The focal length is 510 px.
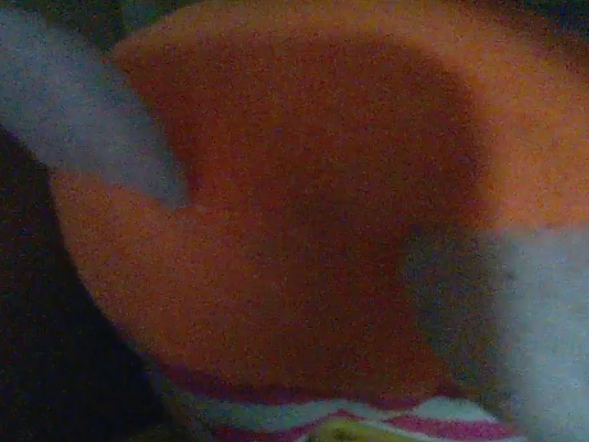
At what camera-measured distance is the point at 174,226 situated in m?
0.062

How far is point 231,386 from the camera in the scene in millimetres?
65

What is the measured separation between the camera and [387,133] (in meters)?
0.056

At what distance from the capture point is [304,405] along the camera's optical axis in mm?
66

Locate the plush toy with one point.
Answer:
(322, 187)

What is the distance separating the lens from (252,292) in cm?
6.1

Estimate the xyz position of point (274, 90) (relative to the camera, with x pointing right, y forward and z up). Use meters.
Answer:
(-0.002, 0.057, 0.015)

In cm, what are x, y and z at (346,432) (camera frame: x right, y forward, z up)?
(0.7, 7.1, -3.0)

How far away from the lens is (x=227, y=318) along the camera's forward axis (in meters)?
0.062

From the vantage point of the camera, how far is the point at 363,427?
0.236 feet

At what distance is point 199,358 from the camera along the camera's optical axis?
6.4cm
